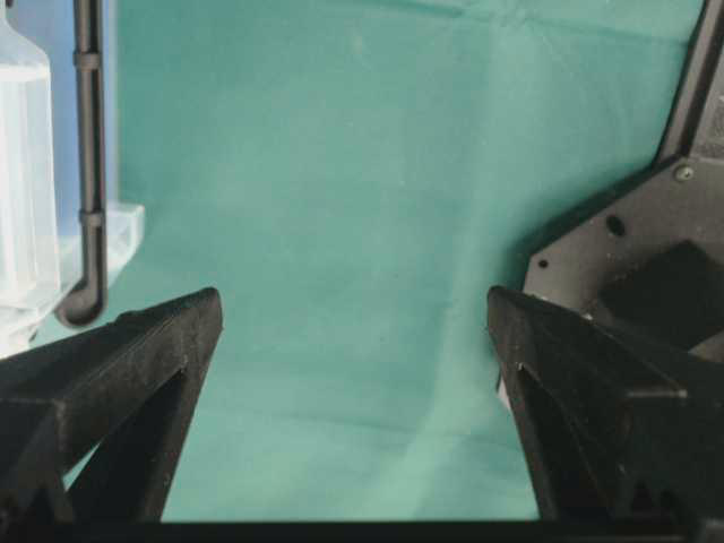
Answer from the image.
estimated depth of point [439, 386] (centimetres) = 42.5
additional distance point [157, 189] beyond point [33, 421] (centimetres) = 29.8
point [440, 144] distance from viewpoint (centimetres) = 36.7
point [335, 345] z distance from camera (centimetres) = 41.6
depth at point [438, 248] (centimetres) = 39.0
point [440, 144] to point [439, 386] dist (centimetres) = 14.2
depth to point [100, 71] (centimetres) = 26.4
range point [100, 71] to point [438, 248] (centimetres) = 19.3
